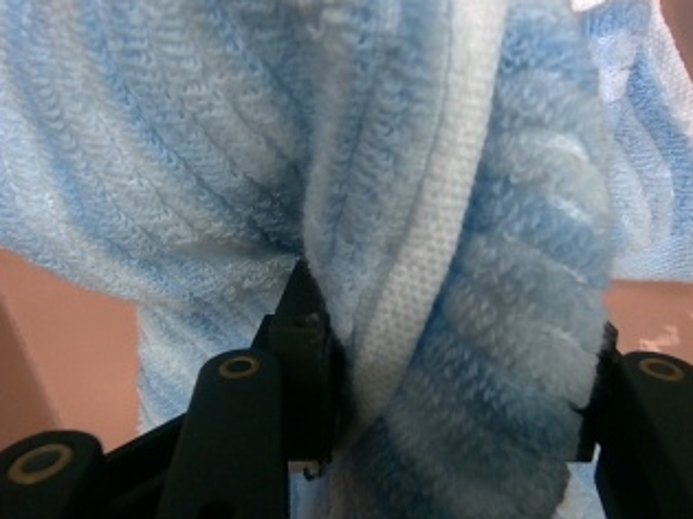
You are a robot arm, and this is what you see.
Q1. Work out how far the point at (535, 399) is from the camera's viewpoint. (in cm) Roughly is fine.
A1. Roughly 6 centimeters from the viewpoint.

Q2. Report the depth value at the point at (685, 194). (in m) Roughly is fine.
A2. Looks like 0.10 meters.

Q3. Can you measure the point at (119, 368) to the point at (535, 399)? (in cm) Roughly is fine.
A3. About 10 centimeters apart.

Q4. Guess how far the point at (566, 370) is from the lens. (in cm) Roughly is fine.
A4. Estimated at 6 centimeters.

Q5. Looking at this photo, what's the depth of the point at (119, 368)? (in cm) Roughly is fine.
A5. Roughly 13 centimeters from the viewpoint.

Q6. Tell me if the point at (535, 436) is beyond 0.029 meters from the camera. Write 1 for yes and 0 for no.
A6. 1

